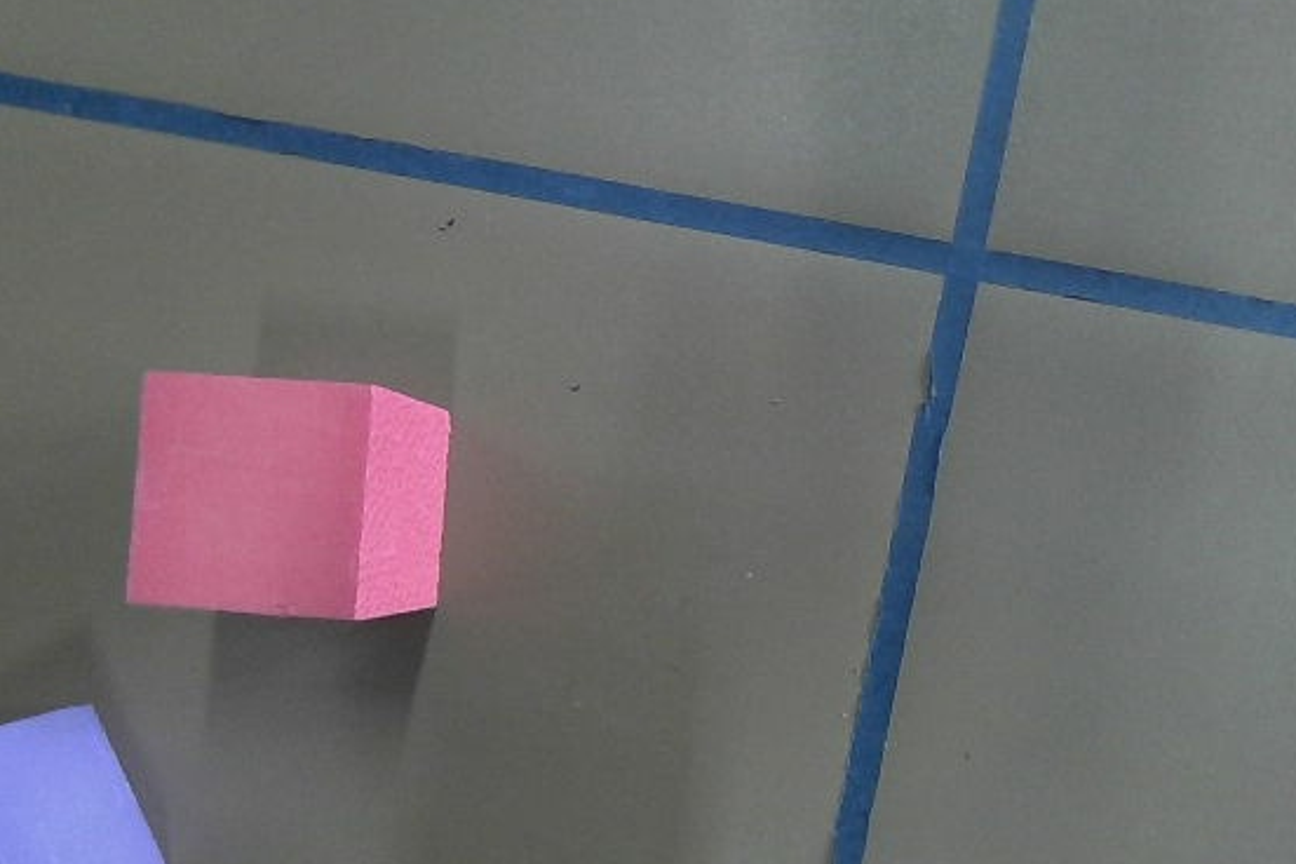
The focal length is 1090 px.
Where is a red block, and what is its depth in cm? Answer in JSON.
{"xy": [282, 491], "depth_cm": 27.7}
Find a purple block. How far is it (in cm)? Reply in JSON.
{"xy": [69, 820], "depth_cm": 31.1}
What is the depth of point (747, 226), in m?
0.33
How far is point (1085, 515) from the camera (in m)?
0.33
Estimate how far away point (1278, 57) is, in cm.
32.5
